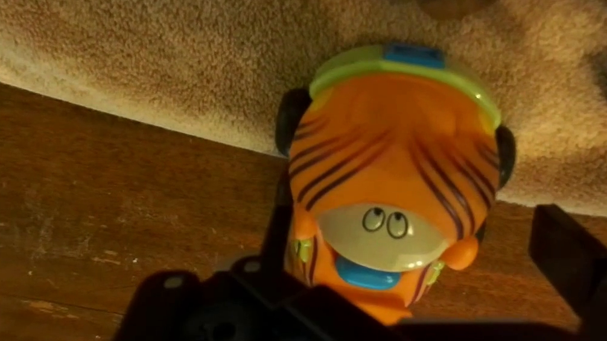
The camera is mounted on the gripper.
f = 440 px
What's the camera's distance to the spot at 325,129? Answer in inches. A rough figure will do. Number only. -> 6
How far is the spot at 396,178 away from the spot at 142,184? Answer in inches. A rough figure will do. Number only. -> 6
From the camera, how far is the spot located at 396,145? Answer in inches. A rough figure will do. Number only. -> 6
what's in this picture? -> an orange plastic toy with dark stripes, cartoon eyes and a green band lies partly on a tan towel and partly on a wooden surface, with black gripper fingers near it.
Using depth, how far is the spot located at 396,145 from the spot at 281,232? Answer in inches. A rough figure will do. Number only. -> 2
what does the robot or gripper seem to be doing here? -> it looks like it's reaching to grab the toy, or maybe setting it down.
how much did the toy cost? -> can't tell from the photo
